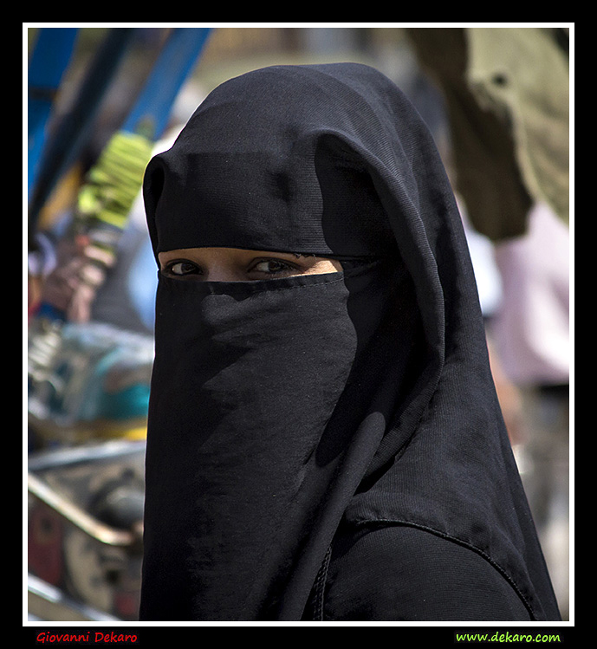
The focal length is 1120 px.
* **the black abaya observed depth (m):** 0.766
